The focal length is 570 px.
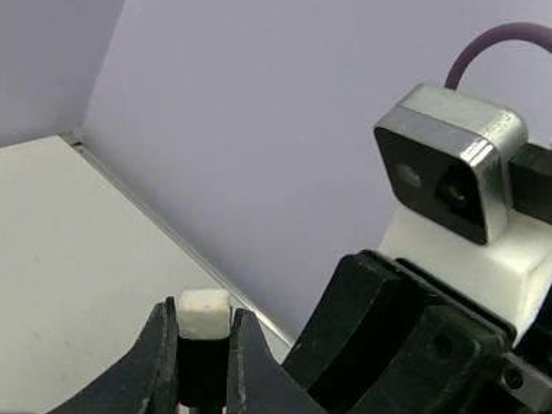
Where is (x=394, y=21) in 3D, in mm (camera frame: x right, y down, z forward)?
(141, -222, 711)

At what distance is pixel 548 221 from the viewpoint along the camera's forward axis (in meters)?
0.178

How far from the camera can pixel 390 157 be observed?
0.645 feet

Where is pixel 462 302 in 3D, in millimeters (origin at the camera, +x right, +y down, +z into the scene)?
(61, 32, 189)

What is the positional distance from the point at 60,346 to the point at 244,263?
347 millimetres

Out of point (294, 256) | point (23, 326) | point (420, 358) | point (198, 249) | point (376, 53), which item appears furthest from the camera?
point (198, 249)

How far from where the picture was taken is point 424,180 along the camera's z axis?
18.9 centimetres

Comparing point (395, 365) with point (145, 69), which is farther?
point (145, 69)

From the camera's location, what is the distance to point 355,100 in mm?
759

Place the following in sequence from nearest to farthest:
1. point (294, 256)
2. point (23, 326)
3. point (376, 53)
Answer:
1. point (23, 326)
2. point (376, 53)
3. point (294, 256)

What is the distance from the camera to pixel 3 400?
1.822 feet

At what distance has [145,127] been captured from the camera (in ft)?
3.044

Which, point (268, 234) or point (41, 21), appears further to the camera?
point (268, 234)

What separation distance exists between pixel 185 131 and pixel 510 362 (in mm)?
772

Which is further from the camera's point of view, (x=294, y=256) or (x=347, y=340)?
(x=294, y=256)

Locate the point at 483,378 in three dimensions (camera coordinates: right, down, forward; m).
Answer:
(0.061, 0.051, 0.169)

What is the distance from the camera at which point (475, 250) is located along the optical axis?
190 mm

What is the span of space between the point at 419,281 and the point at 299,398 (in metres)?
0.113

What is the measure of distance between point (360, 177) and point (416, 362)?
0.624m

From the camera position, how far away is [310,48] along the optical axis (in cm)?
76.7

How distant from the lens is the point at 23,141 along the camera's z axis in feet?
2.903

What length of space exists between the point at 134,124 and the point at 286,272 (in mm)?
350

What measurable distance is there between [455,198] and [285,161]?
0.651m
